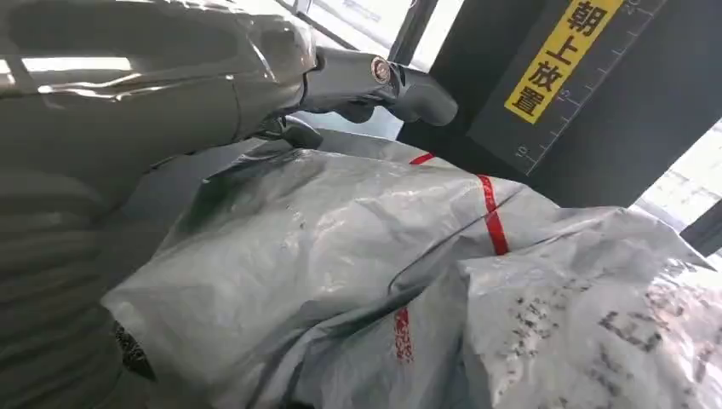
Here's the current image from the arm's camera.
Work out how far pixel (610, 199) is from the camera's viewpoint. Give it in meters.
Approx. 0.197 meters.
